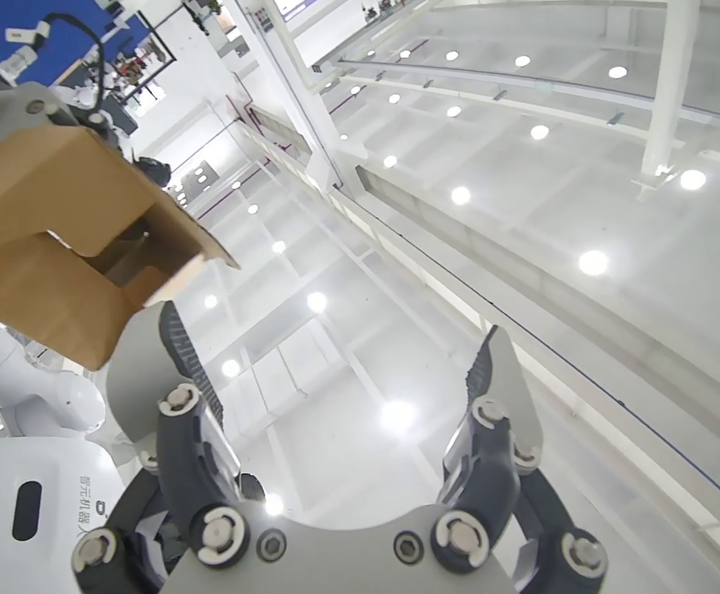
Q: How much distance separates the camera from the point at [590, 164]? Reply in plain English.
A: From the lens, the point at [590, 164] is about 3986 millimeters away.
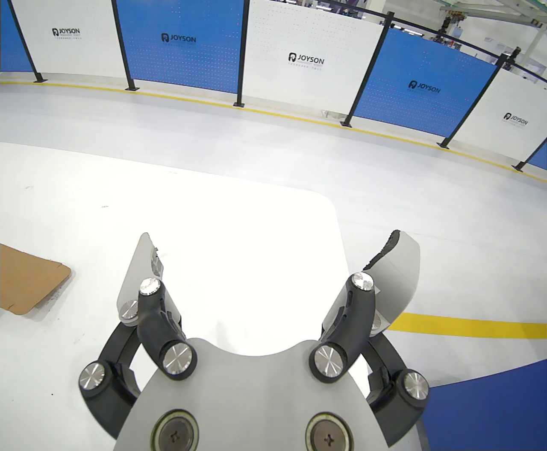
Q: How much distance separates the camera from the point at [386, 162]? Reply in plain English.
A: From the lens, the point at [386, 162] is about 2088 millimeters away.
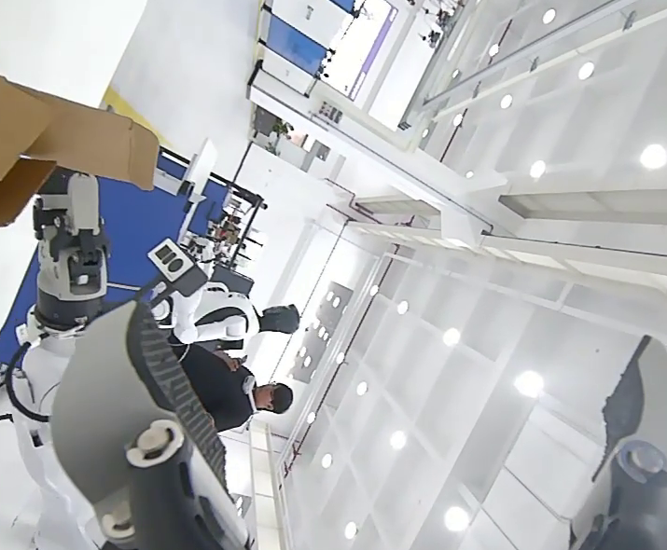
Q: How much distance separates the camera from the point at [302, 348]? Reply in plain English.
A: From the lens, the point at [302, 348] is about 8539 millimeters away.
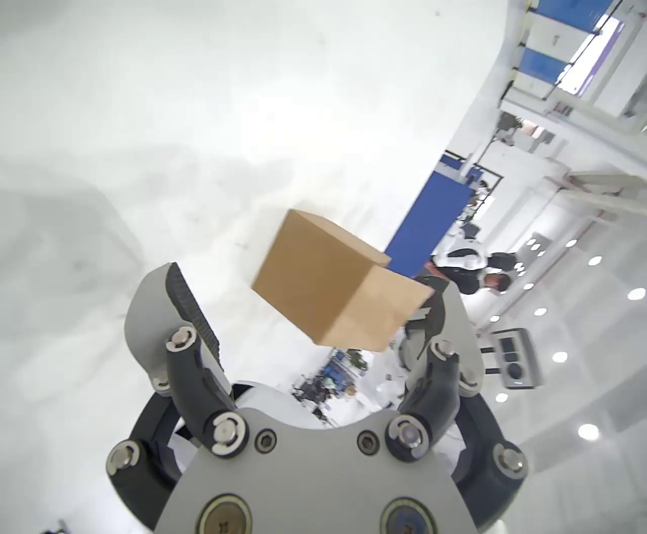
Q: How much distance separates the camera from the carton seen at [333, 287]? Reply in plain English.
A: From the lens, the carton seen at [333, 287] is about 186 millimeters away.
